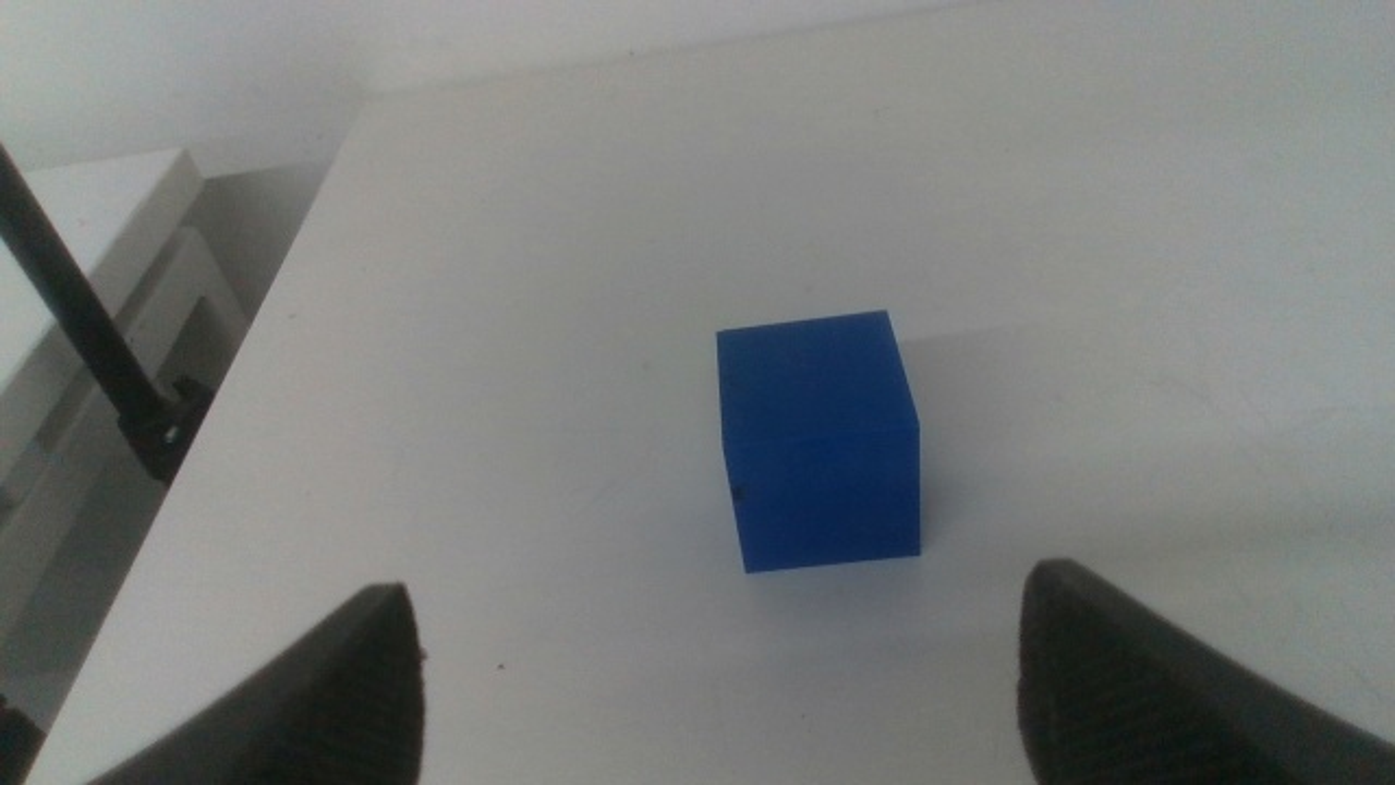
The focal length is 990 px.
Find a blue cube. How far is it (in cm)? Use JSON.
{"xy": [820, 426], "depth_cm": 23.4}
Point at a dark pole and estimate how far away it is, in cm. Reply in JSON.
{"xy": [158, 421], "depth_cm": 44.4}
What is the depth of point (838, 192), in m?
0.421
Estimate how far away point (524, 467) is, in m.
0.314
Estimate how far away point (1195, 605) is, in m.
0.242
